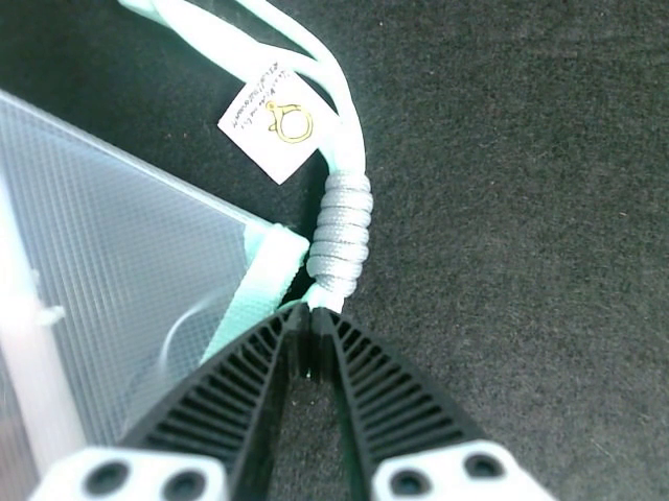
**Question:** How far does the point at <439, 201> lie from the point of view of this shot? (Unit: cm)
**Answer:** About 16.0 centimetres

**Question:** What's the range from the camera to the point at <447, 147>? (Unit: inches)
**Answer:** About 6.4 inches

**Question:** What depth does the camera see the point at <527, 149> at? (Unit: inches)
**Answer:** About 6.6 inches

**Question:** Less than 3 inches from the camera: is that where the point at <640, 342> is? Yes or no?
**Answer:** No

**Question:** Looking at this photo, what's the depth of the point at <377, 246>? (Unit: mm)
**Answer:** About 156 millimetres

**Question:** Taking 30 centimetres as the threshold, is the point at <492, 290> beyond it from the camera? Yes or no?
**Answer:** No

